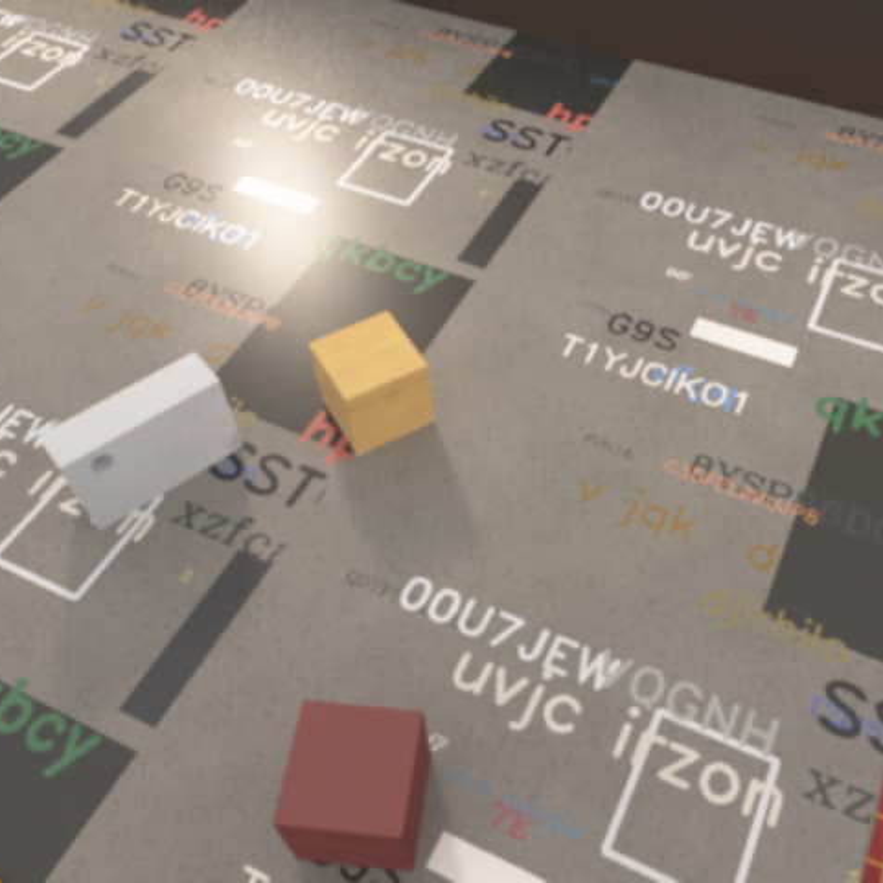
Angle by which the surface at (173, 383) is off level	0 deg
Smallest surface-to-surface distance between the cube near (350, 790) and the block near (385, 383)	6.4 in
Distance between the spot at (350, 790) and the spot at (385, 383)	8.3 in
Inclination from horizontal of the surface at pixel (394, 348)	0 deg
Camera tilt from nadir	38 deg
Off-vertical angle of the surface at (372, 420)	0 deg
